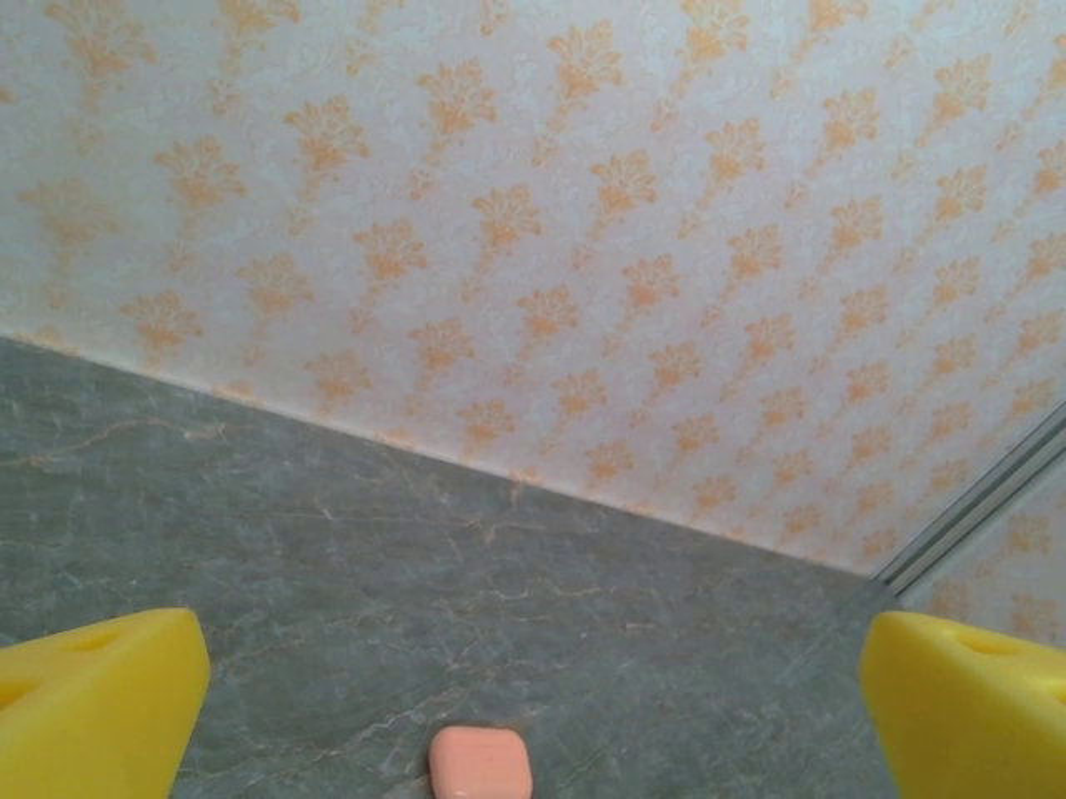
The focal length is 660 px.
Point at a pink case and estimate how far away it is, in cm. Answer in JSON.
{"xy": [480, 766], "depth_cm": 36.3}
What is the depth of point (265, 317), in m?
0.527
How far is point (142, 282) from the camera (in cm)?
49.4
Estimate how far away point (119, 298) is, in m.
0.498
